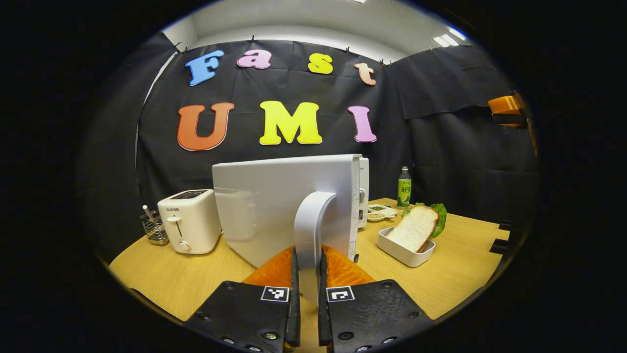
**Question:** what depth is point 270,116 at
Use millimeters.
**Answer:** 777mm

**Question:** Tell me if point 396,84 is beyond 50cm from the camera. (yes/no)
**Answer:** Yes

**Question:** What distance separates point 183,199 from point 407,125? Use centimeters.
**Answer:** 148.3cm

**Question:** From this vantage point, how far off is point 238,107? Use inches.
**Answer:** 27.9in

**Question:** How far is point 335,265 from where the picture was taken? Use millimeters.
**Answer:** 97mm

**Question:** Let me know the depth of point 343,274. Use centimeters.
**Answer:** 8.5cm

